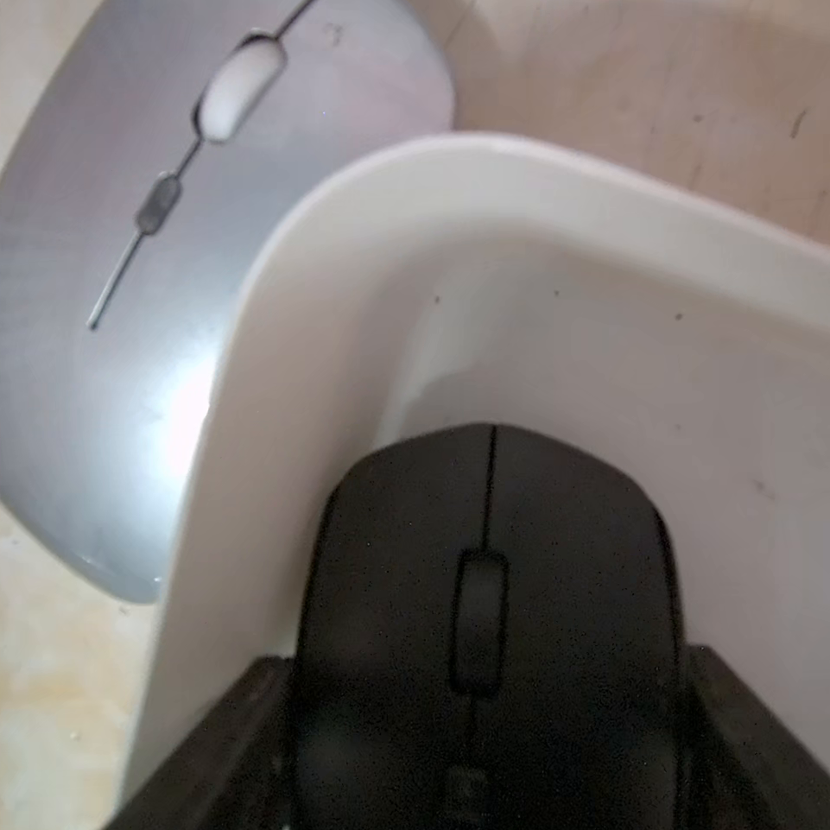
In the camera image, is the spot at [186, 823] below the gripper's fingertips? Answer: Yes.
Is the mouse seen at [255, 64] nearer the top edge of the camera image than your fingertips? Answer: Yes.
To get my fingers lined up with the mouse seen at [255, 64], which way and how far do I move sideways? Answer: Left by 0.032 m.
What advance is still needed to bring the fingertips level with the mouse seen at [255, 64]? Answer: 0.029 m.
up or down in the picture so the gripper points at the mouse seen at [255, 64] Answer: Up.
